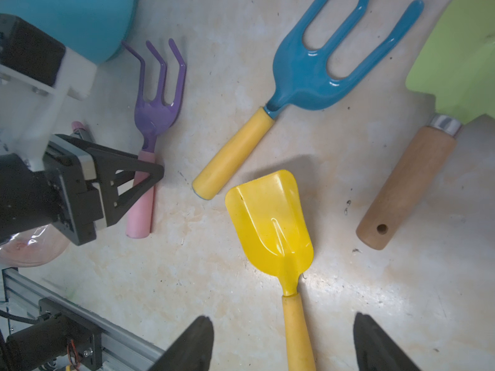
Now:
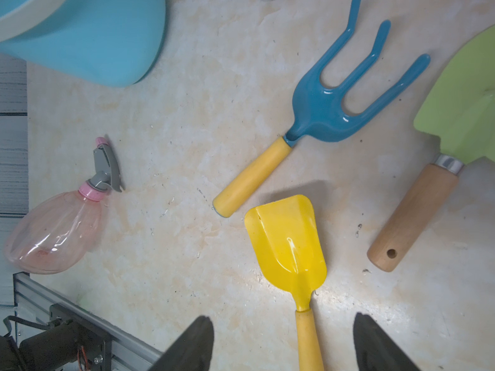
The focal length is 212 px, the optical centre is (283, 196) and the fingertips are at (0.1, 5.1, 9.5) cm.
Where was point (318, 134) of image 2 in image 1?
[302, 102]
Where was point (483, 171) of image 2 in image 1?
[484, 133]
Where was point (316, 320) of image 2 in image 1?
[305, 305]
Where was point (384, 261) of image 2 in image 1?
[373, 237]
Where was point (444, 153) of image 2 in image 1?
[440, 113]
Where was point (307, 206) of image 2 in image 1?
[291, 183]
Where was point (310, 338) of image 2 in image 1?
[297, 324]
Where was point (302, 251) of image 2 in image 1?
[287, 232]
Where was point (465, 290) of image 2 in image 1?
[462, 267]
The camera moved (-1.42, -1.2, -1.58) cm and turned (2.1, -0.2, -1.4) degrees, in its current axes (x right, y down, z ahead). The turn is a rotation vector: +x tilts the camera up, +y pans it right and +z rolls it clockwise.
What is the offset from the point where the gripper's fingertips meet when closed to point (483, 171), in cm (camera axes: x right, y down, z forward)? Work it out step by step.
Match in image 1: (484, 133)
Lens distortion: small, but non-square pixels can throw off triangulation
Estimated depth: about 14.9 cm
Right of the camera: about 14.2 cm
Down from the camera: about -1.7 cm
Offset = (right, down, depth) - fingertips = (14.2, -1.7, 14.9) - (0.1, 5.1, 9.5) = (14.1, -6.8, 5.4) cm
Would closing now pinch that exact spot? no
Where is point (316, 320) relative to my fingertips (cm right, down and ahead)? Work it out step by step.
Match in image 1: (305, 305)
Lens distortion: small
Corrected for the turn = (305, 305) rotated by (-2.1, 0.2, 1.4) degrees = (303, 316)
Shift in x = 303 - 316 = -13 px
Pixels from centre = 303 - 283 = 20 px
Depth = (focal length * move right - pixels from centre * move ahead) / shift = (212 * (-1.42) - 20 * (-1.58)) / (-13) = (-301.04 - (-31.6)) / (-13) = -269.44 / (-13) = 20.7 cm
Right of the camera: about 3.3 cm
Down from the camera: about 11.3 cm
Offset = (right, down, depth) - fingertips = (3.3, 11.3, 20.7) - (0.1, 5.1, 9.5) = (3.2, 6.2, 11.2) cm
Would closing now pinch that exact spot? no
